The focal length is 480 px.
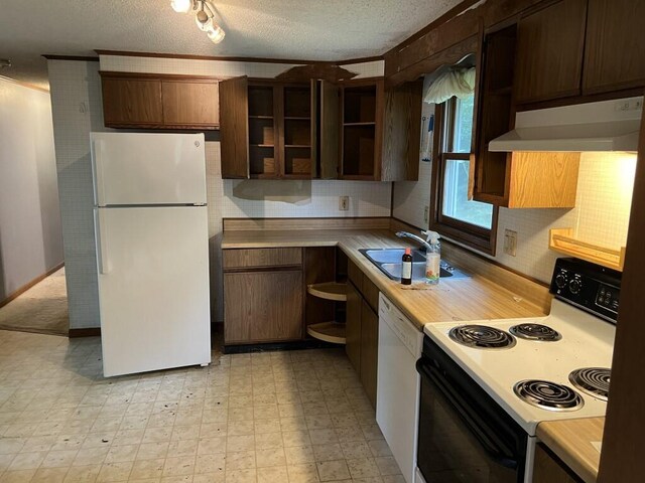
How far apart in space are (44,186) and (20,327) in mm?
2379

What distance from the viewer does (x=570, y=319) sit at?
179 centimetres

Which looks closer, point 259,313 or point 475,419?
point 475,419

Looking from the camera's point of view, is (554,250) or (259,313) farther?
(259,313)

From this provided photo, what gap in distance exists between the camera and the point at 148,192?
308cm

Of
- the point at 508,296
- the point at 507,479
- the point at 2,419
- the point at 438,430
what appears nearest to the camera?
the point at 507,479

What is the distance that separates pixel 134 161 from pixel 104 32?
81cm

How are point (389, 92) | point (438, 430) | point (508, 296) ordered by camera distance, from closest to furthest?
point (438, 430), point (508, 296), point (389, 92)

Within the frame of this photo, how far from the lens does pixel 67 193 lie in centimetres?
378

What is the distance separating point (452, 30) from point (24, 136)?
5.03 m

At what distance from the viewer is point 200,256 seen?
10.7 ft

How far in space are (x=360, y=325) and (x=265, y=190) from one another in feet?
5.08

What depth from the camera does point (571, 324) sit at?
178 centimetres

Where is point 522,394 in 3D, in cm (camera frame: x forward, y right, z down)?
(127, 54, 41)

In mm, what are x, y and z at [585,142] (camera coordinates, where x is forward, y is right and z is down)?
(1274, 703, -266)

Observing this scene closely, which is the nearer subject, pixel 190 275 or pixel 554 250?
pixel 554 250

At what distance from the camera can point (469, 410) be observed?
144 cm

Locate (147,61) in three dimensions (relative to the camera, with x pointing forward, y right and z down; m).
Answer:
(3.59, -1.32, -1.36)

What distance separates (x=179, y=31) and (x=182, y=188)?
3.19 feet

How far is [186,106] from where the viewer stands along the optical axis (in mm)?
3590

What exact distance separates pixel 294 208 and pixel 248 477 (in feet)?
7.39

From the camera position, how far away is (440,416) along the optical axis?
5.49ft

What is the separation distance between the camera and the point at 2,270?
4766mm
